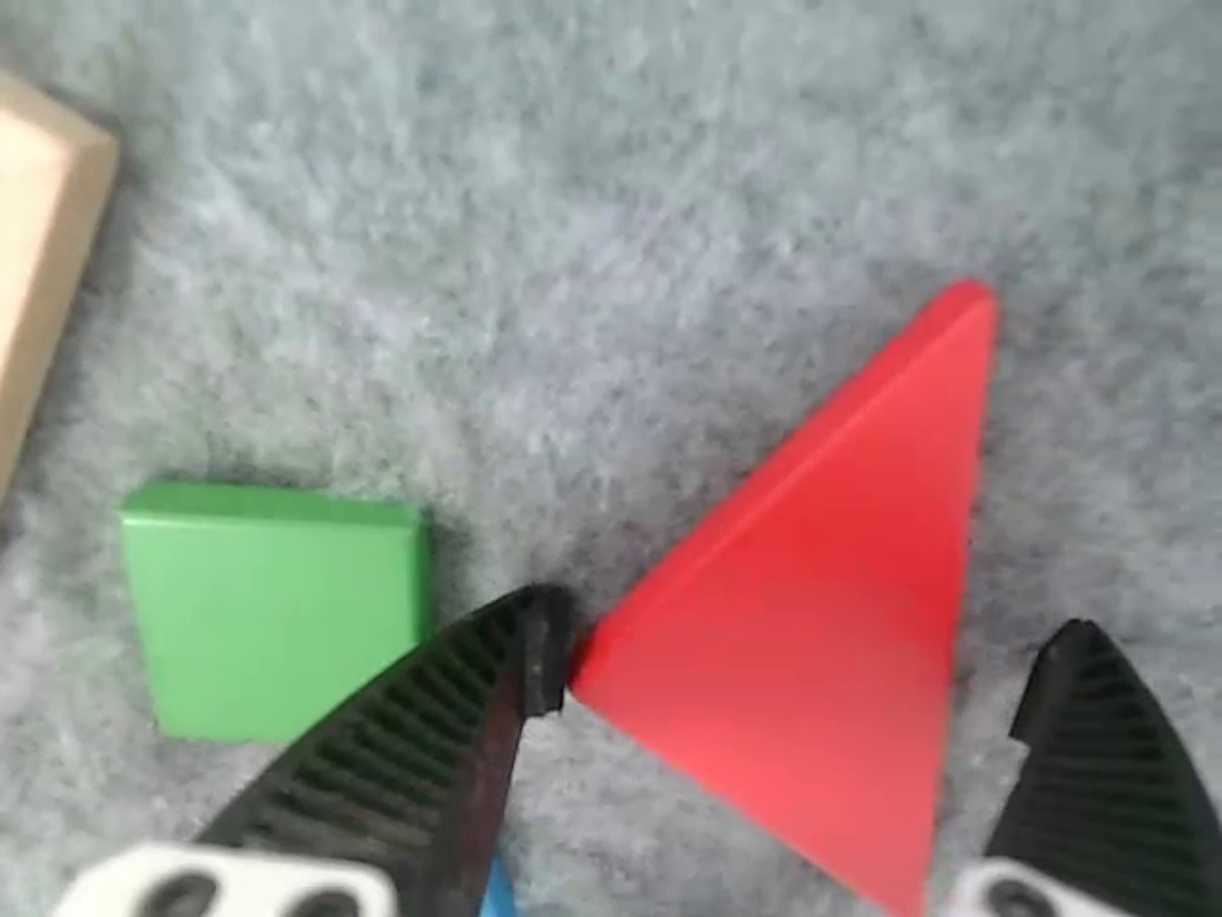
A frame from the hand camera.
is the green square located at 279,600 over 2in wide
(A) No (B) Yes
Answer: (A)
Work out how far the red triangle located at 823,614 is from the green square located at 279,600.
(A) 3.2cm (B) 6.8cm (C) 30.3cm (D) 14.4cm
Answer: (B)
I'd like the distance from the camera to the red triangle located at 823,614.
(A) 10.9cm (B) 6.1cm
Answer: (A)
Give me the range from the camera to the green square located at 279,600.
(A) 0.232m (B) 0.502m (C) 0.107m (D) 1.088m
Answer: (C)
